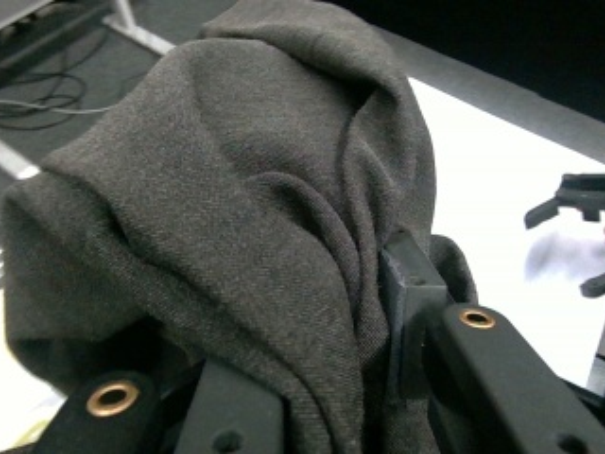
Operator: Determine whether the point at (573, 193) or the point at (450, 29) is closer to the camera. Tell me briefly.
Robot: Looks like the point at (573, 193).
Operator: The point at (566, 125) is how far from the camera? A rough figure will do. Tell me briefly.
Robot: 1.5 metres or so.
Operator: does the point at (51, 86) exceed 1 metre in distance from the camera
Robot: yes
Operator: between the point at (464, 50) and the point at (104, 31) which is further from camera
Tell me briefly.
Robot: The point at (104, 31) sits farther back.
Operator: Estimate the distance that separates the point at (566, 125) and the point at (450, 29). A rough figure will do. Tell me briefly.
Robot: Just about 0.5 metres.
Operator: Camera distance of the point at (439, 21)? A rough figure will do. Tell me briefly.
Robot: 1.5 metres or so.
